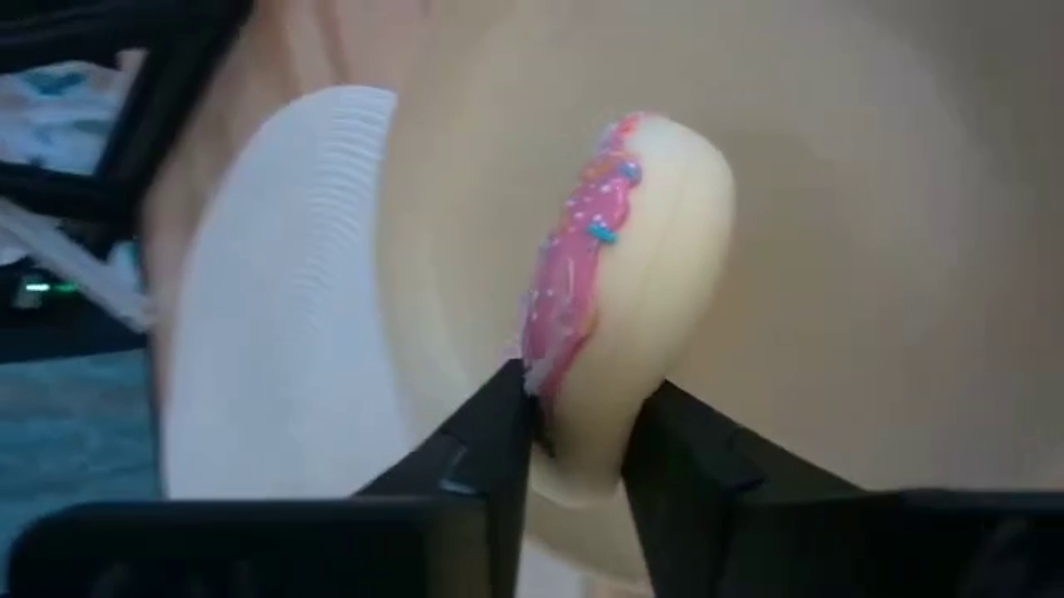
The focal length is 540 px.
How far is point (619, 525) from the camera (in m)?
0.144
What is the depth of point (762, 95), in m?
0.137
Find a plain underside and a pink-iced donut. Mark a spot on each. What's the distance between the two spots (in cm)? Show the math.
Plain underside: pixel (640, 391), depth ≈ 8.5 cm
Pink-iced donut: pixel (624, 299), depth ≈ 8.1 cm
Offset across the image ≈ 1.5 cm
Depth offset = 8.5 - 8.1 = 0.4 cm
Distance = √(offset across the image² + depth offset²) = √(1.5² + 0.4²) = 1.6 cm
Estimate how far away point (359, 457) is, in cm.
24.4
